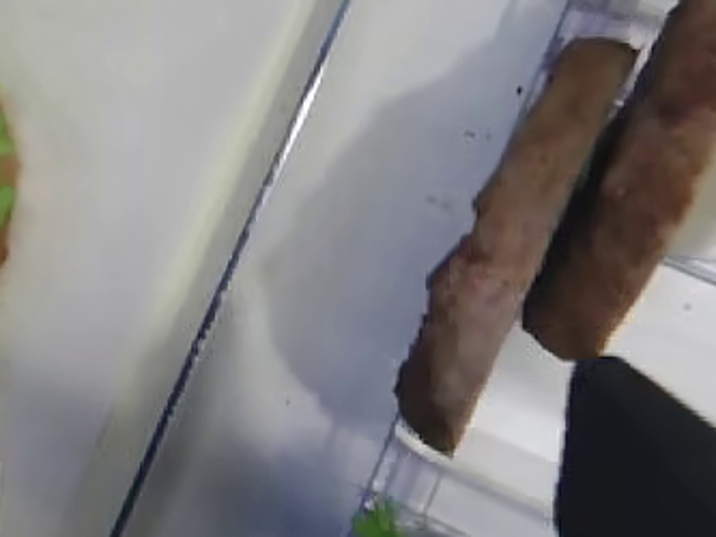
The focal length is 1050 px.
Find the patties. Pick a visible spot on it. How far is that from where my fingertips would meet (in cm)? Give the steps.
Where the fingertips would meet: at (288, 403), depth ≈ 12.2 cm
Patties: at (598, 200), depth ≈ 17.8 cm
Ahead = object depth − fingertip depth = 17.8 − 12.2 = 5.6 cm
Right of the fingertips ≈ 5.2 cm
Down from the fingertips ≈ -2.3 cm
Total distance = √(ahead² + right² + down²) = √(5.6² + 5.2² + (-2.3)²) = 8.0 cm
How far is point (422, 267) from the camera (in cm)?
27.3
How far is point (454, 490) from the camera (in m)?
0.265
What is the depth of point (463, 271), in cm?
17.8
